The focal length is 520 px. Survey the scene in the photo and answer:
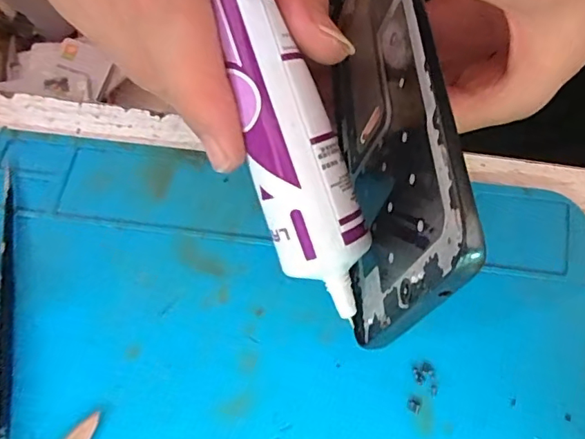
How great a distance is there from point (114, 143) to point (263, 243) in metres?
0.07

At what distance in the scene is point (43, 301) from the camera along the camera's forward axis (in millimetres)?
212

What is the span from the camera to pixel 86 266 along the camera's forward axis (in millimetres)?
213

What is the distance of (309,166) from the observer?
14.7 cm

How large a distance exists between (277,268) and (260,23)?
9.4 centimetres

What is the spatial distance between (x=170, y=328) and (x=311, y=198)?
0.08 metres

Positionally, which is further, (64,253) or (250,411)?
(64,253)

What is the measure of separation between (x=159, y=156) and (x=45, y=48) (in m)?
1.12

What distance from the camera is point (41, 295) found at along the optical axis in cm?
21.3

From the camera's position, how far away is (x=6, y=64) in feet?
4.20

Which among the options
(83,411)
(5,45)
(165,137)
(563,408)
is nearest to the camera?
(563,408)

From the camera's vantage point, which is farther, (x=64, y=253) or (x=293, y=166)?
(x=64, y=253)

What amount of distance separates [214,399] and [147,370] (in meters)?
0.03

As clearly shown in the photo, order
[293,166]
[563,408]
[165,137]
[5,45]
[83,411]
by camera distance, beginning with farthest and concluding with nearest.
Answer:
[5,45] → [165,137] → [83,411] → [563,408] → [293,166]

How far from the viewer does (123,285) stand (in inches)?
8.21

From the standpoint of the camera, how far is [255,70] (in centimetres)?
14.2

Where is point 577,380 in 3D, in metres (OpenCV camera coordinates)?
(0.098, 0.056, 0.171)

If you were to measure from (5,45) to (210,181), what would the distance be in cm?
127.9

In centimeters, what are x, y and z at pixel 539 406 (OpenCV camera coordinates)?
(8.4, 6.3, 17.2)

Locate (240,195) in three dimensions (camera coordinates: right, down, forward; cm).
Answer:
(-1.9, -1.0, 21.0)

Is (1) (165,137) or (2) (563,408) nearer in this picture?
(2) (563,408)

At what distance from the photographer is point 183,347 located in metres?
0.20

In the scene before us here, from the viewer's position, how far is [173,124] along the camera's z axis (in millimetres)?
223
